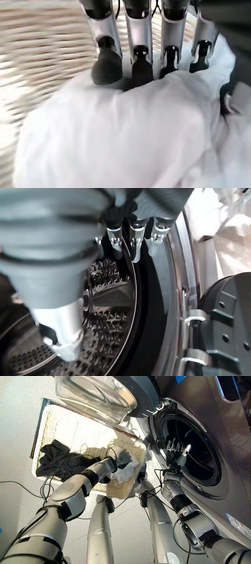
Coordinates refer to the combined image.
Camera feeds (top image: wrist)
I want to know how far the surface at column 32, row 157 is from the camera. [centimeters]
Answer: The depth is 11.6 cm.
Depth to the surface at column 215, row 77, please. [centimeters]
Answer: Roughly 13.5 cm.
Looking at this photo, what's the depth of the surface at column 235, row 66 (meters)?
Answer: Roughly 0.087 m.
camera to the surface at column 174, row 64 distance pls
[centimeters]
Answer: Looks like 14.9 cm.
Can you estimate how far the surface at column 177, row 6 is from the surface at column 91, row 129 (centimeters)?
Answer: About 9.3 cm apart.
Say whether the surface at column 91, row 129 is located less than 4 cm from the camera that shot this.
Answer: no
